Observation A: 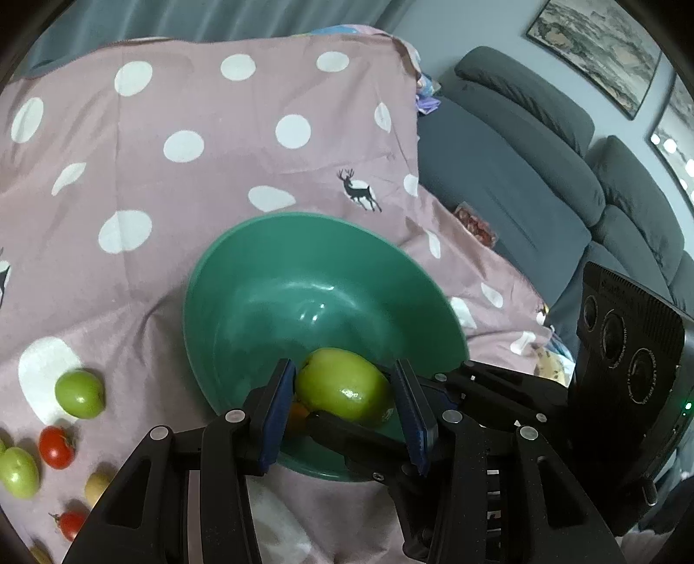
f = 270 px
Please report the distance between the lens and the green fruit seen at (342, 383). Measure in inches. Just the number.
4.2
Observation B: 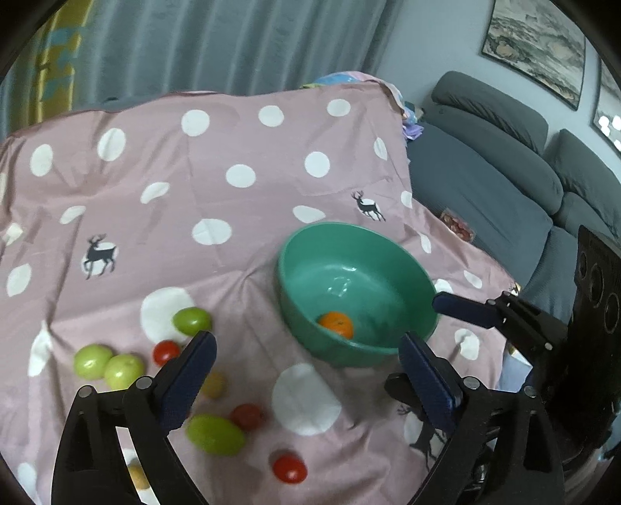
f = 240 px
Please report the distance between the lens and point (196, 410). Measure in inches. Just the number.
7.1
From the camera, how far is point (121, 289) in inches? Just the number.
9.4
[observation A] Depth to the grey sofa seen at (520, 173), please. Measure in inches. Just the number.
22.7
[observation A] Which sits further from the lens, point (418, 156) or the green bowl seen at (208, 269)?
point (418, 156)
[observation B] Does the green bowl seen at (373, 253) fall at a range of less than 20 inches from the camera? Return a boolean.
true
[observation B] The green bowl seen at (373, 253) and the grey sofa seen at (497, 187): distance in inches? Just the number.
25.4
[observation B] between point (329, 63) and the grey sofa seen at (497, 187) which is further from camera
point (329, 63)
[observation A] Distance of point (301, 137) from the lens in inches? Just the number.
16.7
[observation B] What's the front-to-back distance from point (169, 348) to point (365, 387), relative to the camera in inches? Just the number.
1.5
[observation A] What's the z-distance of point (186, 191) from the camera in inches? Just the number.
11.1
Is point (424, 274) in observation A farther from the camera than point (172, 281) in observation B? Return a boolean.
false
